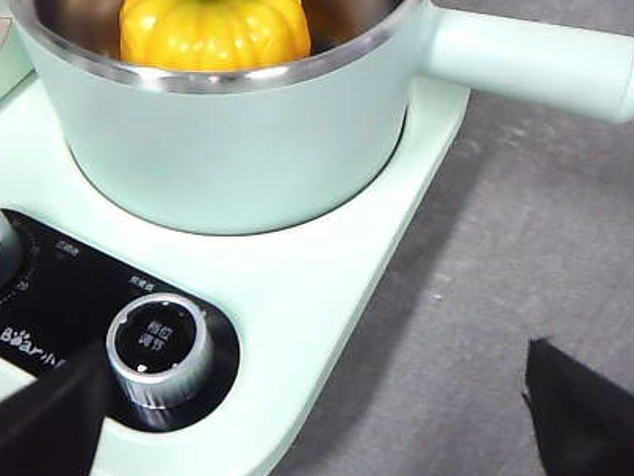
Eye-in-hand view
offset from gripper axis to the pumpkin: Left 4.1 centimetres / up 3.7 centimetres.
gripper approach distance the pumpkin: 18.8 centimetres.
